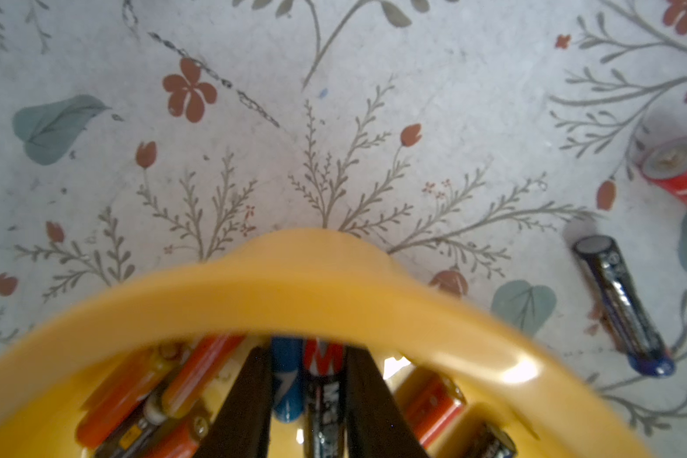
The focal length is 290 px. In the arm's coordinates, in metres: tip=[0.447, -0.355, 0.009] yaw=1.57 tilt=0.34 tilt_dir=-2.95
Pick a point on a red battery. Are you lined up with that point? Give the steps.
Red battery: at (434, 408)
Where the gripper would land: (317, 361)
Error right in the image ≈ 0.038 m
Error up in the image ≈ -0.014 m
Image right, in the arm's axes = (cos(yaw), sin(yaw)) = (cos(1.57), sin(1.57)) = (0.001, 1.000)
Image up, in the arm's axes = (-sin(yaw), cos(yaw)) = (-1.000, 0.001)
Move = error right × image right + error up × image up = 0.038 × (0.001, 1.000) + (-0.014) × (-1.000, 0.001) = (0.014, 0.038) m
Goal = tip + move = (0.447, -0.355) + (0.014, 0.038) = (0.461, -0.317) m
Length of the move = √(0.014² + 0.038²) = 0.040 m
Lined up (within 0.02 m)? 0.040 ≥ 0.02, so no
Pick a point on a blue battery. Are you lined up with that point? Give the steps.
Blue battery: at (288, 348)
Where the gripper would land: (317, 361)
Error right in the image ≈ -0.008 m
Error up in the image ≈ 0.009 m
Image right, in the arm's axes = (cos(yaw), sin(yaw)) = (cos(1.57), sin(1.57)) = (0.001, 1.000)
Image up, in the arm's axes = (-sin(yaw), cos(yaw)) = (-1.000, 0.001)
Move = error right × image right + error up × image up = -0.008 × (0.001, 1.000) + 0.009 × (-1.000, 0.001) = (-0.009, -0.008) m
Goal = tip + move = (0.447, -0.355) + (-0.009, -0.008) = (0.438, -0.363) m
Length of the move = √((-0.009)² + (-0.008)²) = 0.012 m
Lined up (within 0.02 m)? 0.012 < 0.02, so yes
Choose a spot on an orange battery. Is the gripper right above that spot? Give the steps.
Orange battery: at (130, 382)
Where the gripper would land: (317, 361)
Error right in the image ≈ -0.061 m
Error up in the image ≈ -0.008 m
Image right, in the arm's axes = (cos(yaw), sin(yaw)) = (cos(1.57), sin(1.57)) = (0.001, 1.000)
Image up, in the arm's axes = (-sin(yaw), cos(yaw)) = (-1.000, 0.001)
Move = error right × image right + error up × image up = -0.061 × (0.001, 1.000) + (-0.008) × (-1.000, 0.001) = (0.008, -0.061) m
Goal = tip + move = (0.447, -0.355) + (0.008, -0.061) = (0.455, -0.416) m
Length of the move = √(0.008² + (-0.061)²) = 0.062 m
Lined up (within 0.02 m)? 0.062 ≥ 0.02, so no
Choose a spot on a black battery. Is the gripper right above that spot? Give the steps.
Black battery: at (597, 251)
Where the gripper would land: (317, 361)
Error right in the image ≈ 0.084 m
Error up in the image ≈ 0.034 m
Image right, in the arm's axes = (cos(yaw), sin(yaw)) = (cos(1.57), sin(1.57)) = (0.001, 1.000)
Image up, in the arm's axes = (-sin(yaw), cos(yaw)) = (-1.000, 0.001)
Move = error right × image right + error up × image up = 0.084 × (0.001, 1.000) + 0.034 × (-1.000, 0.001) = (-0.034, 0.084) m
Goal = tip + move = (0.447, -0.355) + (-0.034, 0.084) = (0.413, -0.271) m
Length of the move = √((-0.034)² + 0.084²) = 0.091 m
Lined up (within 0.02 m)? 0.091 ≥ 0.02, so no
